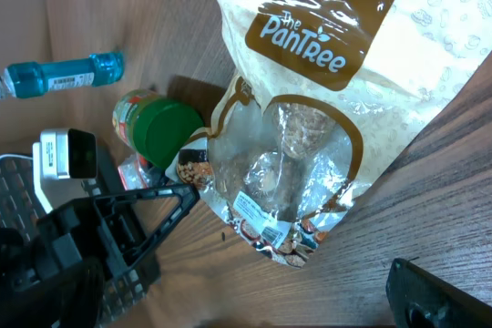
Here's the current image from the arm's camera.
Q1. Reading the image from its top edge downward, does the bottle at (31, 78) come after the white barcode scanner?
A1. no

Q2. Which fits the blank to make this false, farther from or closer to: 'the bottle at (31, 78) is ___ the camera than the white barcode scanner'?
A2. closer to

Q3. From the camera's view, which side of the gripper is the white barcode scanner on, left or right?
A3. left

Q4. Would the test x > width / 2 evaluate to true for the white barcode scanner?
A4. no

Q5. After a vertical flip of this frame, where would the bottle at (31, 78) appear: right or left?
A5. left

